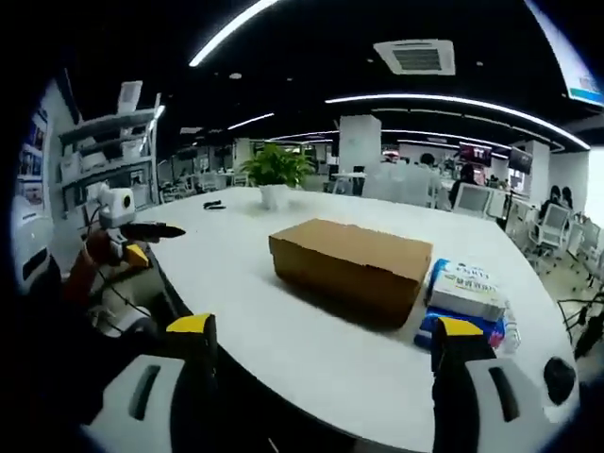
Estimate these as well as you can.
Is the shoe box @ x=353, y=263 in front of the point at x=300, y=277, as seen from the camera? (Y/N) Y
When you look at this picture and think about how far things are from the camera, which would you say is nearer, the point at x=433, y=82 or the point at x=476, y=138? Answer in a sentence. The point at x=433, y=82 is closer to the camera.
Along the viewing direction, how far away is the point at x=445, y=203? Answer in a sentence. Its depth is about 242.4 cm.
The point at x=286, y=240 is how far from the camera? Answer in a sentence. It's 38.0 cm away.
